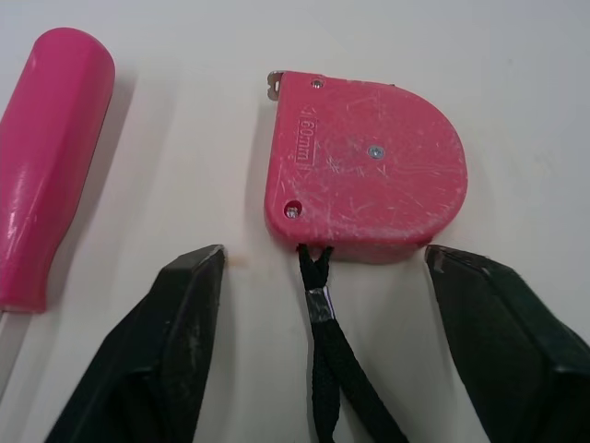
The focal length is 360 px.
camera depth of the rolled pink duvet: no rolled pink duvet in view
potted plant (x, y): potted plant not visible
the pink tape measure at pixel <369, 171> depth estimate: 0.099 m
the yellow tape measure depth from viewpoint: not in frame
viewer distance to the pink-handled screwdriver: 0.095 m
